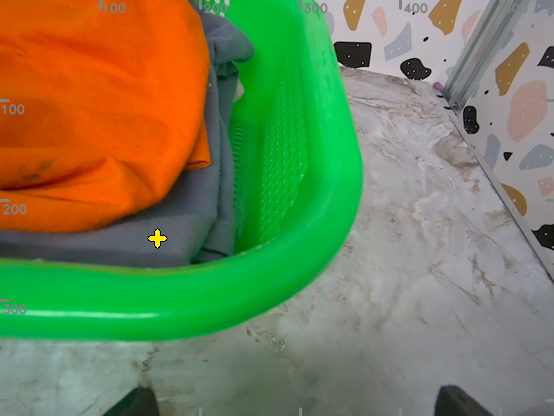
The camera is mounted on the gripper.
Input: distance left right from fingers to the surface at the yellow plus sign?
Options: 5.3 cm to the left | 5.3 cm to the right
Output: 5.3 cm to the left
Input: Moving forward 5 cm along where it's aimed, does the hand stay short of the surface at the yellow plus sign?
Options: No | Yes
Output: No
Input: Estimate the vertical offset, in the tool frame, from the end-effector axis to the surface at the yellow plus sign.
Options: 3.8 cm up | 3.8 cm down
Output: 3.8 cm up
